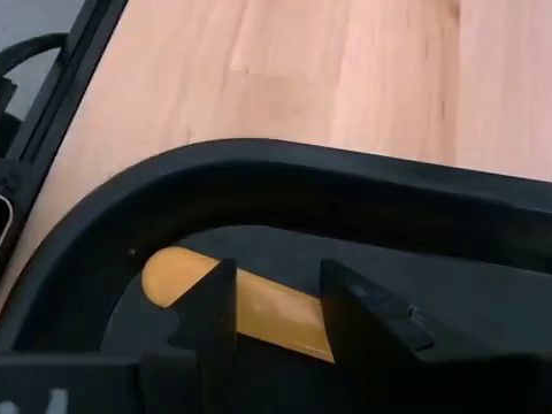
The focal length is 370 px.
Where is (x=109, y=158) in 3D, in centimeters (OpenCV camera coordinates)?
(-6.4, -1.9, 13.8)

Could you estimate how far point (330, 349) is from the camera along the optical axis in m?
0.11

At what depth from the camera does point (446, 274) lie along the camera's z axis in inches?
4.83

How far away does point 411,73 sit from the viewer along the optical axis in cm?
15.5

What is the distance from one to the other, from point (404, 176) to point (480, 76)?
0.243 feet

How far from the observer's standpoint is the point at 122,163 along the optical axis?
0.14 metres

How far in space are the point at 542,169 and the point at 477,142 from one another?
0.02 metres

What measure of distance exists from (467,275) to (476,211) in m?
0.02

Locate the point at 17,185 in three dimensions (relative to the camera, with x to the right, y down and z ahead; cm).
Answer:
(-9.2, -0.8, 12.5)

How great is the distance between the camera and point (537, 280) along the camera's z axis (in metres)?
0.12

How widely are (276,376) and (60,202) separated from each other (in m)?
0.10

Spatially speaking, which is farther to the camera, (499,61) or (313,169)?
(499,61)

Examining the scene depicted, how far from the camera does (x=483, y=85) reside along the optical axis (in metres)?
0.15

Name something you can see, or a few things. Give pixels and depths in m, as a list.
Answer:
- spoon (275, 313): 0.109 m

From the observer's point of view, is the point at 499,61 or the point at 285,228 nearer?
the point at 285,228

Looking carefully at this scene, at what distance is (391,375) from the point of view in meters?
0.07

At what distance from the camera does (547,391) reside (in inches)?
1.51
